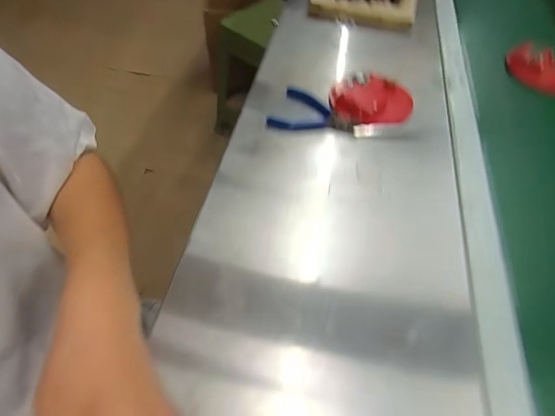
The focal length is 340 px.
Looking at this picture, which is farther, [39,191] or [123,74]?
[123,74]

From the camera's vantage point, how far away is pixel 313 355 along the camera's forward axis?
158.8 centimetres

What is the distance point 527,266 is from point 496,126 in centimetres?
69.7

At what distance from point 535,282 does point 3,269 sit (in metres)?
1.127

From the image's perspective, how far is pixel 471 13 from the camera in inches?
46.14

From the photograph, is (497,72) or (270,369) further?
(270,369)

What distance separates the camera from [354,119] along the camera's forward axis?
48.2cm

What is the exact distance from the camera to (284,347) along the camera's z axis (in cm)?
162.9

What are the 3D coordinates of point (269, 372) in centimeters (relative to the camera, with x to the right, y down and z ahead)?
(-3.4, 73.9, 154.3)

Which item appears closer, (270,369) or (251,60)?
(251,60)

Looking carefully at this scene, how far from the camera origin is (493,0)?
3.704 feet

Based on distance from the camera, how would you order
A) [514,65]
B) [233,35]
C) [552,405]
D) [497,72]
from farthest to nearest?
[497,72]
[233,35]
[552,405]
[514,65]

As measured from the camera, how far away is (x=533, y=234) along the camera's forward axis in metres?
0.937

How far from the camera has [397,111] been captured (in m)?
0.491

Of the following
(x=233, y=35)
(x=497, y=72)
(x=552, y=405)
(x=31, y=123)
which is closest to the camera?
(x=31, y=123)

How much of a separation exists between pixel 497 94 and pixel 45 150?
1535mm

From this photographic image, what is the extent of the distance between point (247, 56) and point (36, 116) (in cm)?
91.9

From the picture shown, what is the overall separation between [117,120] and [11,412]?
1519mm

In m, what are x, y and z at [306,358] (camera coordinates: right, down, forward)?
(0.136, 0.692, 1.584)

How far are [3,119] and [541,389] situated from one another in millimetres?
1160

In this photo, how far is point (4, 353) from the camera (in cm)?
28.6

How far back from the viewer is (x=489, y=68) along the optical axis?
126.6 cm

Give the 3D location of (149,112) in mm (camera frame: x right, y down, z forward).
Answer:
(-604, -453, 1628)
